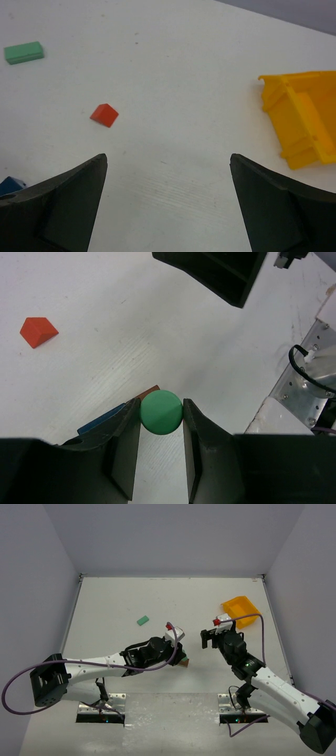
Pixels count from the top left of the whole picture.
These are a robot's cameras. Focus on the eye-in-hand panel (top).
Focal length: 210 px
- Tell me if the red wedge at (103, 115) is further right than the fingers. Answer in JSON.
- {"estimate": false}
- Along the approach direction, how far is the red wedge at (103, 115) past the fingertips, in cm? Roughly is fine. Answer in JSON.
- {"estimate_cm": 14}
